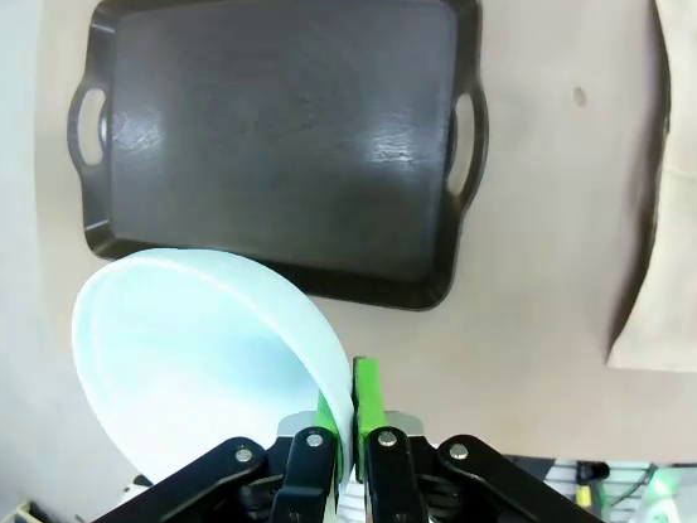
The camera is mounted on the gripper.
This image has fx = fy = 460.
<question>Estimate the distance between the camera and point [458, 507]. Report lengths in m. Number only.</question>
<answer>0.096</answer>
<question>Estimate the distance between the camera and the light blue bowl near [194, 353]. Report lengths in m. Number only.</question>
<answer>0.153</answer>
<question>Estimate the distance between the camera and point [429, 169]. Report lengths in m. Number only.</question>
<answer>0.382</answer>
